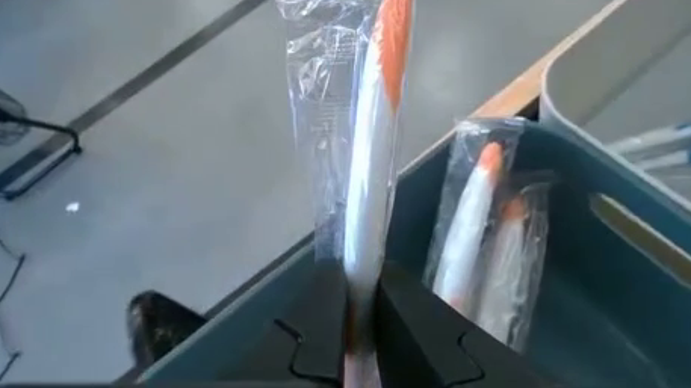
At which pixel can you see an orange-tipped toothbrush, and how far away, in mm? 366,159, 110 mm
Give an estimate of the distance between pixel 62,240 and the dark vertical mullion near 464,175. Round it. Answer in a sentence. I can't spot any dark vertical mullion.
